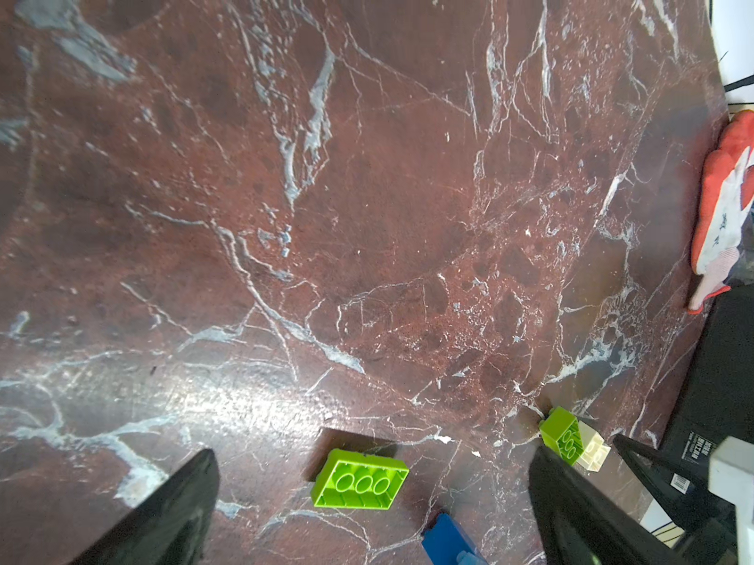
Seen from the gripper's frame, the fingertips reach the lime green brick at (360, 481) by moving 0.9 cm left, 12.5 cm down and 7.4 cm forward.
